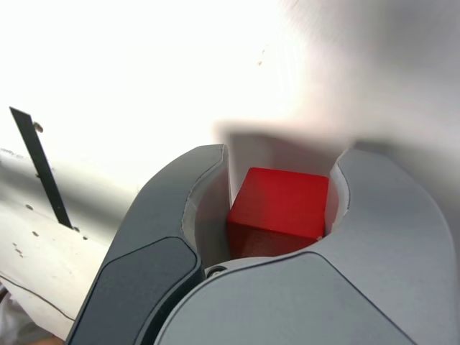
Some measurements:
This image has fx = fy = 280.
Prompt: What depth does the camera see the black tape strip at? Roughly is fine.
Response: 225 millimetres.

